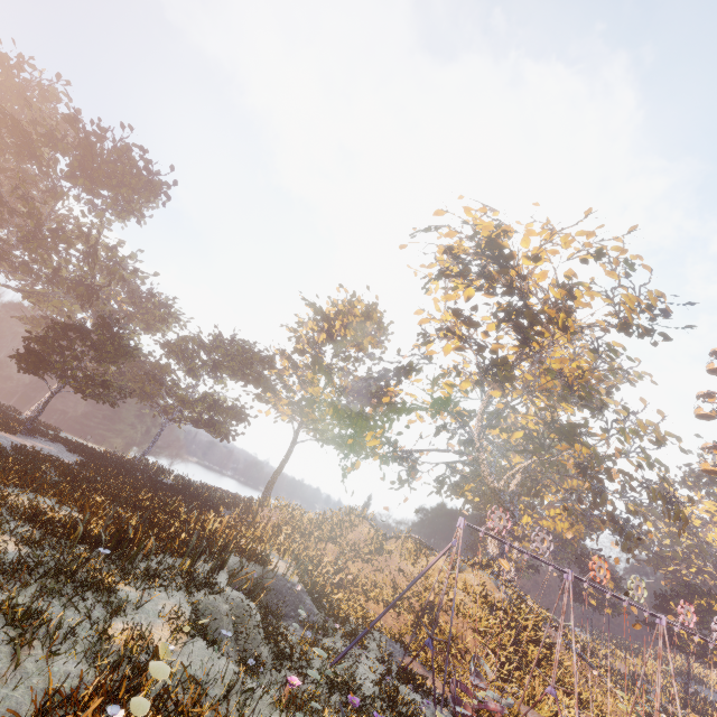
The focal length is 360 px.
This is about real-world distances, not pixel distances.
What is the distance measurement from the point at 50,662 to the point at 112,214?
4155 centimetres

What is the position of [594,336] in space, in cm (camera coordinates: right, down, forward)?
(1965, -182, 2988)

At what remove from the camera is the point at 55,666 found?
16.7 ft

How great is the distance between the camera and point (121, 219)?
36562 mm

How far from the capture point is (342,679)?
11.1 m

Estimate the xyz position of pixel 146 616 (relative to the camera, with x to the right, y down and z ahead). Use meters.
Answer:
(-4.44, 5.40, 7.50)

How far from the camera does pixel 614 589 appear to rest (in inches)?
2041

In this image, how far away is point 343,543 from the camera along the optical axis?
87.4ft

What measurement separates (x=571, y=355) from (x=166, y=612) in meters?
33.0

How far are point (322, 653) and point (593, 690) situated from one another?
26.4m

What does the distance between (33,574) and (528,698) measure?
2238cm

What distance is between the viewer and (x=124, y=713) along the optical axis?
4.54 m

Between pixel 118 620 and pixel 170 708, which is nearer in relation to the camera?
pixel 170 708

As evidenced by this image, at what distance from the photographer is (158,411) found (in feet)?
154

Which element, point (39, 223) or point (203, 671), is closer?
point (203, 671)

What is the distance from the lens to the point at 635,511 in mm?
32281

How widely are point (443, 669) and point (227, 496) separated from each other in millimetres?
22466

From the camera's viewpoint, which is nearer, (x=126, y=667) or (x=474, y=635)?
(x=126, y=667)

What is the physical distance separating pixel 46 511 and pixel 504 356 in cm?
2430

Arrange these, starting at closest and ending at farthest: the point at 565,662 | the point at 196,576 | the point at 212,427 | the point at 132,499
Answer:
1. the point at 196,576
2. the point at 132,499
3. the point at 565,662
4. the point at 212,427

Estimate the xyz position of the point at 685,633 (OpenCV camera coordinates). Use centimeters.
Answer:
(3547, 2987, 3894)

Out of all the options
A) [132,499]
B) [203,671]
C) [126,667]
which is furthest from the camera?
[132,499]

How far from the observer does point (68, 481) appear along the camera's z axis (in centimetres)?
1442
